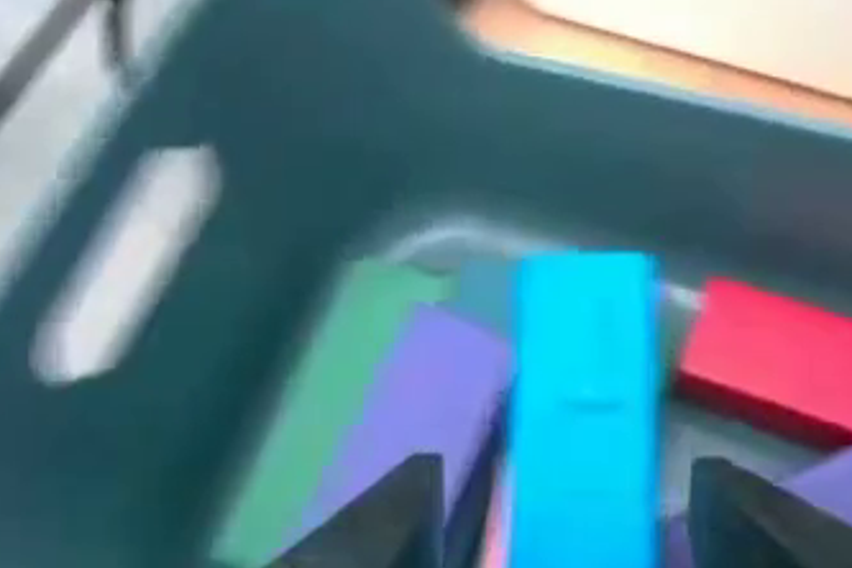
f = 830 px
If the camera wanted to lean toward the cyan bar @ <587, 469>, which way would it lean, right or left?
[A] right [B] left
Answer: A
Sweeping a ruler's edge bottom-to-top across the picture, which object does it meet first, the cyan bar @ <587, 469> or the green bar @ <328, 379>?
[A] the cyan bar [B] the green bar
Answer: A
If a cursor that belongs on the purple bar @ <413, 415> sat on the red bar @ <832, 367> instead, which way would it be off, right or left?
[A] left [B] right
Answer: B
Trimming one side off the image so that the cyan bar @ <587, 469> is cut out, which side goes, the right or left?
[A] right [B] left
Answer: A
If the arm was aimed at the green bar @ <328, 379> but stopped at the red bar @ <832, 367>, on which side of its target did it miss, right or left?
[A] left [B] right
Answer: B
